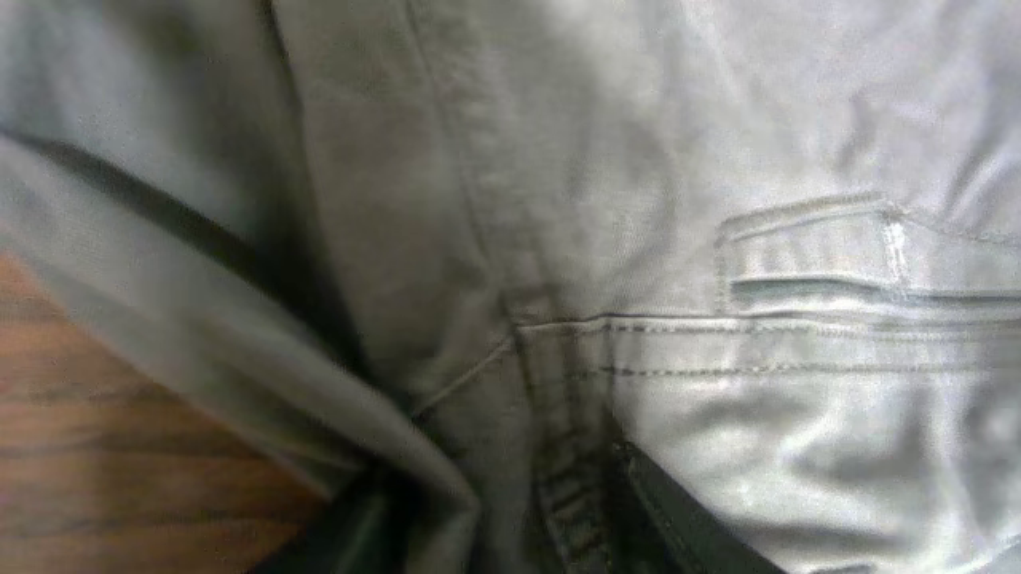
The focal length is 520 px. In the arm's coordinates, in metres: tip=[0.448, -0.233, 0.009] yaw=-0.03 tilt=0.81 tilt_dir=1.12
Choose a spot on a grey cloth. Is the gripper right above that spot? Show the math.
Grey cloth: pixel (455, 228)
Spot straight below the gripper: (506, 469)
Gap right in the picture ≈ -0.013 m
Gap up in the picture ≈ 0.044 m
Picture right, in the arm's axes = (cos(yaw), sin(yaw)) = (cos(-0.03), sin(-0.03)) = (1.000, -0.030)
Picture up, in the arm's axes = (-sin(yaw), cos(yaw)) = (0.030, 1.000)
Move = gap right * picture right + gap up * picture up = -0.013 * (1.000, -0.030) + 0.044 * (0.030, 1.000) = (-0.012, 0.044) m
Target = tip + move = (0.448, -0.233) + (-0.012, 0.044) = (0.436, -0.189) m
Distance to move = sqrt((-0.012)^2 + 0.044^2) = 0.046 m
Lined up (within 0.02 m)? 0.046 >= 0.02, so no
